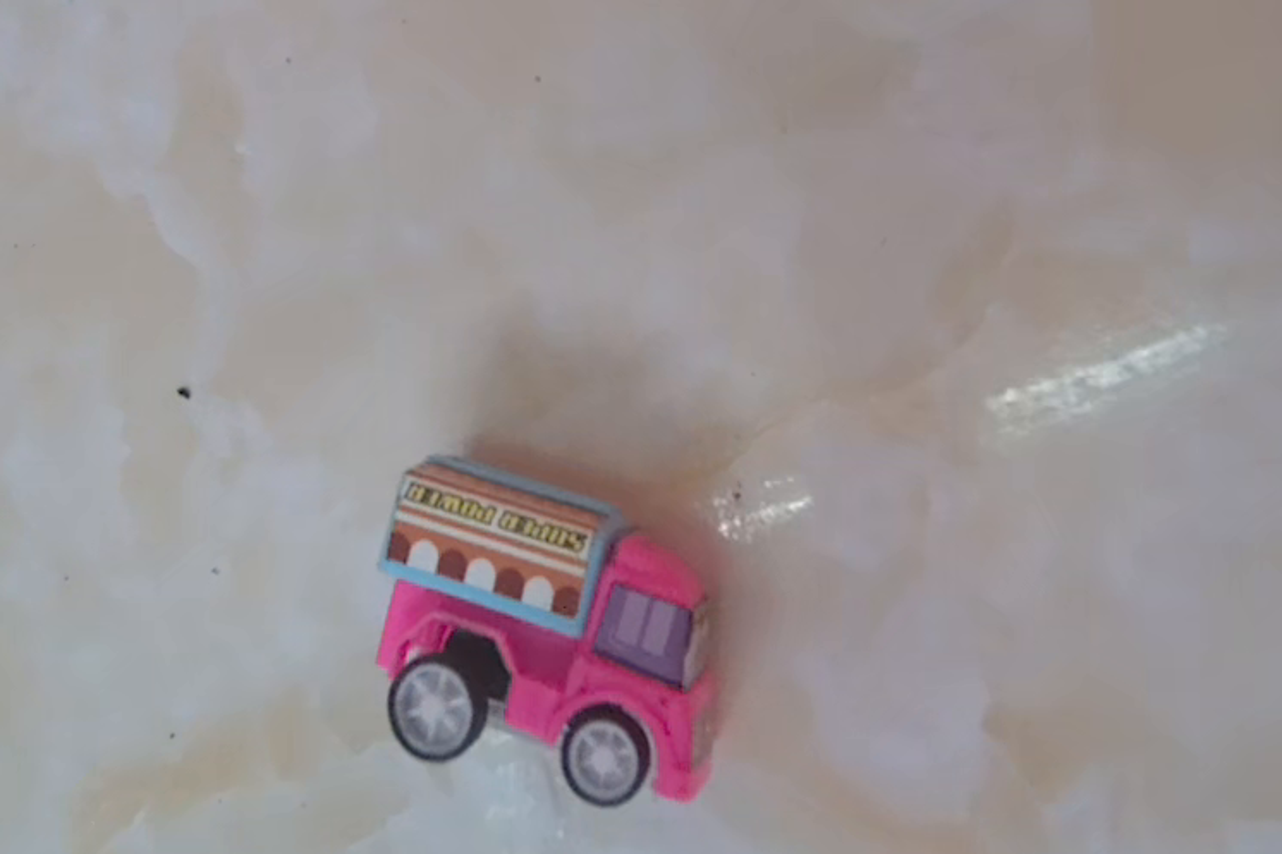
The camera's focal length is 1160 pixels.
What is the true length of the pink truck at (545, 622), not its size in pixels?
about 4.4 cm
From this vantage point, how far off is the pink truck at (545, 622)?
about 14.8 cm
